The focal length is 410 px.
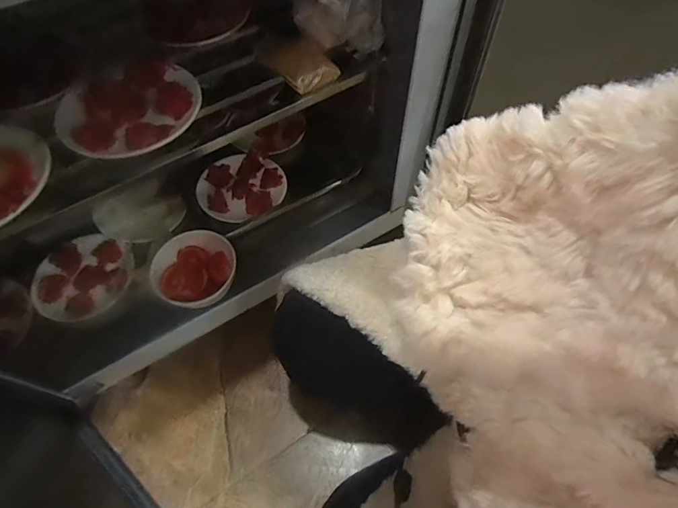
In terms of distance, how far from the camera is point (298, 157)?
85.8 cm

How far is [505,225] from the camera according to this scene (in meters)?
0.13

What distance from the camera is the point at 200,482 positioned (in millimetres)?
748

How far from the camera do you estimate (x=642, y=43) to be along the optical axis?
19.08 inches

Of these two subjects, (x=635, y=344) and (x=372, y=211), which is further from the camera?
(x=372, y=211)

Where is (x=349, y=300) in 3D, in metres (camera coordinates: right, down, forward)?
(0.013, 0.056, 0.493)

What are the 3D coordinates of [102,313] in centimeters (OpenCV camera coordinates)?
(-39.9, 10.0, 68.8)

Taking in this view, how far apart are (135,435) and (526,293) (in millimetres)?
883

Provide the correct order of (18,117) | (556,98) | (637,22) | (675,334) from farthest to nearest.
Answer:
(556,98)
(18,117)
(637,22)
(675,334)

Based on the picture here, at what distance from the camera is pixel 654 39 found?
0.48m

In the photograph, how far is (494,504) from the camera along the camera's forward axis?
21.4 cm

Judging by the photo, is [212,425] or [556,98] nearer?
[556,98]

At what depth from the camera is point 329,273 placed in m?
0.54

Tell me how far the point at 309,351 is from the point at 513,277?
45.2 cm

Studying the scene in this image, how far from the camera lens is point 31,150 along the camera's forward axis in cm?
46.3

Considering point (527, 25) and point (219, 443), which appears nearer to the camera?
point (527, 25)

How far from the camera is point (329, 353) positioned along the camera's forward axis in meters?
0.55

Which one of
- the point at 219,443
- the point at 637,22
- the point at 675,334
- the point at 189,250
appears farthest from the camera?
the point at 219,443

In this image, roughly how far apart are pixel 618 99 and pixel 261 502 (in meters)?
0.83

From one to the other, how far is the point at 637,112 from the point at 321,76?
48.9 cm

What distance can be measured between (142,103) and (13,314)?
1.471 feet

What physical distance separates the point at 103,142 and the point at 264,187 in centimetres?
35.3

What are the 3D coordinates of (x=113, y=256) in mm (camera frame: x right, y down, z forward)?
(-414, 4, 747)
